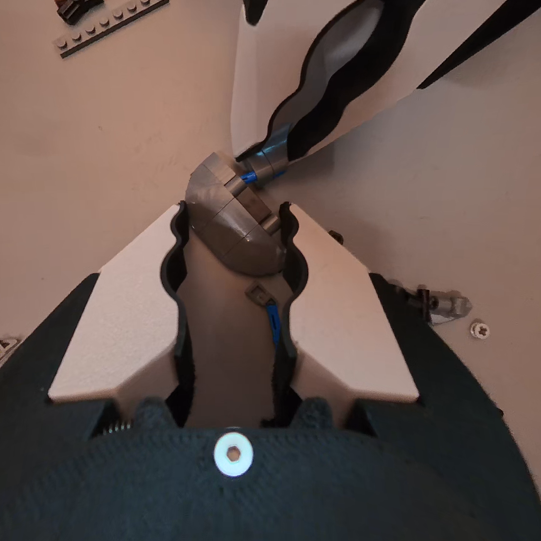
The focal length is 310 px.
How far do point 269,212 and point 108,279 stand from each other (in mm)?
78

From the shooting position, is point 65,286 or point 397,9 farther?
point 65,286

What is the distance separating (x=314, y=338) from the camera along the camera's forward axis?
76 mm

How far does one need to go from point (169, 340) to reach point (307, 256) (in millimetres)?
50

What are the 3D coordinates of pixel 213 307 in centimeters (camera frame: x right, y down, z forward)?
(-2.8, 1.7, 15.1)

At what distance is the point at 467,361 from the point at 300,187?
12.1 centimetres

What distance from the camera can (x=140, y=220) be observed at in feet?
0.48

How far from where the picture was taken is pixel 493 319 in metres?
0.18

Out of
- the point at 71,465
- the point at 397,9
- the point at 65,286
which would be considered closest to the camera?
the point at 71,465

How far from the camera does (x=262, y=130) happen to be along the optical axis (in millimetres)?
117

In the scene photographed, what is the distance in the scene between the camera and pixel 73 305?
3.04 inches

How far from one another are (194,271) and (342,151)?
99 mm

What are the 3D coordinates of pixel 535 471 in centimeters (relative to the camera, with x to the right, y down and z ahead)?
(12.6, 9.5, 17.8)

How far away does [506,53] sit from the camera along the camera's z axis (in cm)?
18.1

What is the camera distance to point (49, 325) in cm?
7.2

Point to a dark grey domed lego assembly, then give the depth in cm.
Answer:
(232,229), 14.0 cm

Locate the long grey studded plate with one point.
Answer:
[112, 22]

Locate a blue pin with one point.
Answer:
[273,320]

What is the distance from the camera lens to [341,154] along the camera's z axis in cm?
16.3
